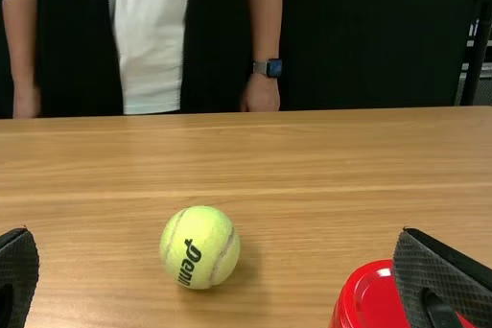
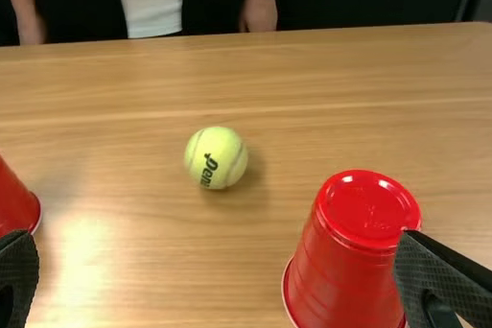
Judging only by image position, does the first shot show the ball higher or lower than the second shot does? lower
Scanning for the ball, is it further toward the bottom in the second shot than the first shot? no
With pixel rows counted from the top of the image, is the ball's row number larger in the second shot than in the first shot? no
